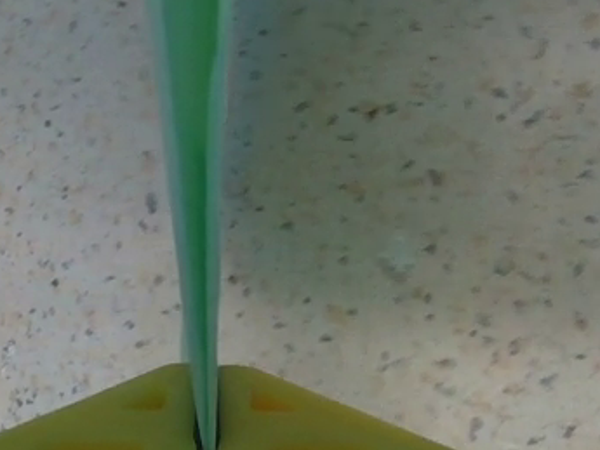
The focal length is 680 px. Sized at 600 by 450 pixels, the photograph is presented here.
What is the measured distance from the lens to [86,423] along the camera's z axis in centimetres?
7.2

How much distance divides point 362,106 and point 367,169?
0.014 m

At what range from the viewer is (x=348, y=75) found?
151 mm

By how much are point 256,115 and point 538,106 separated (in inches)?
2.39

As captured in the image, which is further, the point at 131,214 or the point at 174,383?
the point at 131,214

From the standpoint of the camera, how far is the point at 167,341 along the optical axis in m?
0.176

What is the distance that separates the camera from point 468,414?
150 millimetres

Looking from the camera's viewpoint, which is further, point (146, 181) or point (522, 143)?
point (146, 181)

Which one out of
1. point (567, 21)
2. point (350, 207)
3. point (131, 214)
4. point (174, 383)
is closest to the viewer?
point (174, 383)

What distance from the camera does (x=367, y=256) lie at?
0.154 m

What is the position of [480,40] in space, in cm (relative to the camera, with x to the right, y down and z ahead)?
(3.6, -3.8, 14.0)

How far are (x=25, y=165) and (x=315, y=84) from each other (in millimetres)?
92

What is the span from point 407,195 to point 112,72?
0.276ft

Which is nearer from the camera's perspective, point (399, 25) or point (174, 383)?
point (174, 383)

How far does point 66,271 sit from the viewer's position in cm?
18.7

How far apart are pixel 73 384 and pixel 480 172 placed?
0.124 m

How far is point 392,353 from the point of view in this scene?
15.5 cm

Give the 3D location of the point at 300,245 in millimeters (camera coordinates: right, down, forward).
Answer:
(0, 5, 160)

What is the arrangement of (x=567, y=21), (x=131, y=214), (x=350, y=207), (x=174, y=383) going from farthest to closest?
(x=131, y=214), (x=350, y=207), (x=567, y=21), (x=174, y=383)

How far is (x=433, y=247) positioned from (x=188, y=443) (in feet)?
0.292

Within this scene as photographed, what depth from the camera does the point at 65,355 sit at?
190mm

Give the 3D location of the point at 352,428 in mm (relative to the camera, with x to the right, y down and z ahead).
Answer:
(5, 21, 75)

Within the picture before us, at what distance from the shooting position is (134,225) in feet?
0.580
